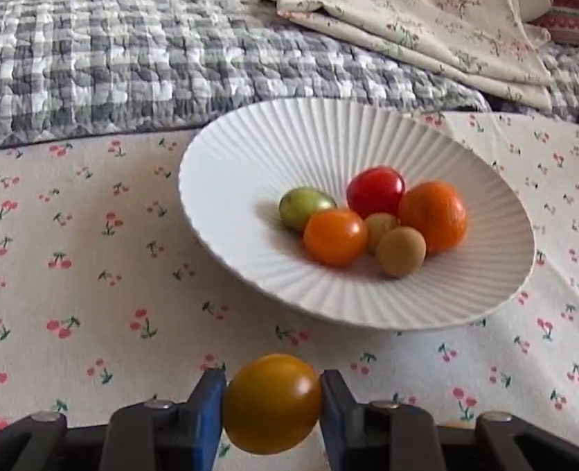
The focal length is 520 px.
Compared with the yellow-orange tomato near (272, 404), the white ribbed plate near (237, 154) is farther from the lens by 190 mm.
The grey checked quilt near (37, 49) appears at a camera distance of 354 mm.
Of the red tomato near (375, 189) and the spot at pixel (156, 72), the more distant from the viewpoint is the spot at pixel (156, 72).
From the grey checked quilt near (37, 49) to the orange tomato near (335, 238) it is 280 mm.
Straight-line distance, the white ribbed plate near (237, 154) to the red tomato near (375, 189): 88 mm.
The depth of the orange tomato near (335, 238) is 275 mm.
